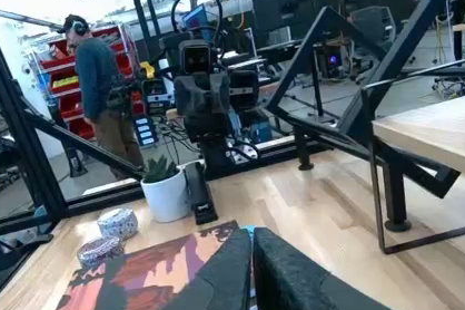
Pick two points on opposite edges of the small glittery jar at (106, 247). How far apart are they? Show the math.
Actual size ≈ 6.0 cm
Edge pixels: (79, 259), (122, 241)
Apparent size = √((122 - 79)² + (259 - 241)²) = 47 px
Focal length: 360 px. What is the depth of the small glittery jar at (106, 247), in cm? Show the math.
Distance from the camera = focal length × actual size / apparent size = 360 × 6.0 / 47 = 46.0 cm
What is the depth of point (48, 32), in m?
4.224
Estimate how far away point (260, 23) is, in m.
3.423
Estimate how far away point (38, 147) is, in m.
0.725
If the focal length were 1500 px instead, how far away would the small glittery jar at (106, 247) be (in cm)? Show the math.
Distance from the camera = focal length × actual size / apparent size = 1500 × 6.0 / 47 = 191.5 cm
